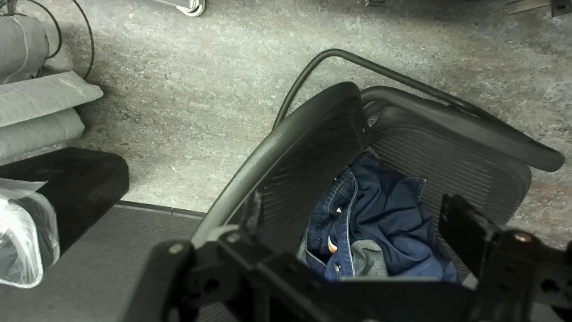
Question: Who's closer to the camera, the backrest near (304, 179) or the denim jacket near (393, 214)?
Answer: backrest

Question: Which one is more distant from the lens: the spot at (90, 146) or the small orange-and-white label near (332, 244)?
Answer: spot at (90, 146)

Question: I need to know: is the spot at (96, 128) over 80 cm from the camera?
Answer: yes

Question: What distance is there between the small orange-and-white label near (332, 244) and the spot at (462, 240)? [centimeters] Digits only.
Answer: 54.7

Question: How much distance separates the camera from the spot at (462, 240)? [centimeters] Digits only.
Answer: 13.9

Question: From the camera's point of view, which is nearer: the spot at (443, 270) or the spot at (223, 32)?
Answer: spot at (443, 270)

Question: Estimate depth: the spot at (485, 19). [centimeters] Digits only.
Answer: 105.3

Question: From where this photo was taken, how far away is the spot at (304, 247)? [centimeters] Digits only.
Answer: 75.2

